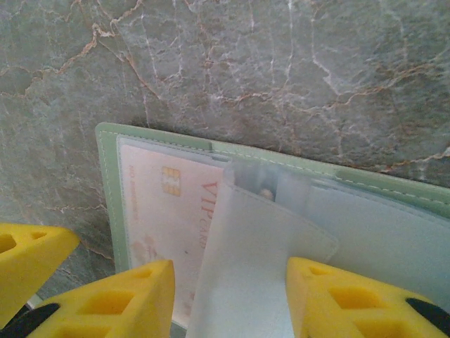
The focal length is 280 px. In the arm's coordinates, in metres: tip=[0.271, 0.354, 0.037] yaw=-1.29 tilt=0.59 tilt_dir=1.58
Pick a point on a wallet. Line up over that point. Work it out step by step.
Wallet: at (223, 209)
Going straight down, the gripper lands at: (253, 245)
Offset right in the picture ~ -0.010 m
Offset up in the picture ~ 0.014 m
Picture right, in the arm's axes = (cos(yaw), sin(yaw)) = (cos(-1.29), sin(-1.29)) = (0.277, -0.961)
Picture up, in the arm's axes = (-sin(yaw), cos(yaw)) = (0.961, 0.277)
Move = offset right * picture right + offset up * picture up = -0.010 * (0.277, -0.961) + 0.014 * (0.961, 0.277) = (0.011, 0.013) m
Target = tip + move = (0.271, 0.354) + (0.011, 0.013) = (0.282, 0.367) m
Distance to move = sqrt(0.011**2 + 0.013**2) = 0.017 m
Already lined up (within 0.02 m)? 0.017 < 0.02, so yes
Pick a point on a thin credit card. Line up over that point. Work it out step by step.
Thin credit card: at (171, 184)
Going straight down, the gripper lands at: (253, 245)
Offset right in the picture ~ -0.032 m
Offset up in the picture ~ 0.022 m
Picture right, in the arm's axes = (cos(yaw), sin(yaw)) = (cos(-1.29), sin(-1.29)) = (0.277, -0.961)
Picture up, in the arm's axes = (-sin(yaw), cos(yaw)) = (0.961, 0.277)
Move = offset right * picture right + offset up * picture up = -0.032 * (0.277, -0.961) + 0.022 * (0.961, 0.277) = (0.012, 0.037) m
Target = tip + move = (0.271, 0.354) + (0.012, 0.037) = (0.283, 0.391) m
Distance to move = sqrt(0.012**2 + 0.037**2) = 0.039 m
Already lined up (within 0.02 m)? 0.039 >= 0.02, so no
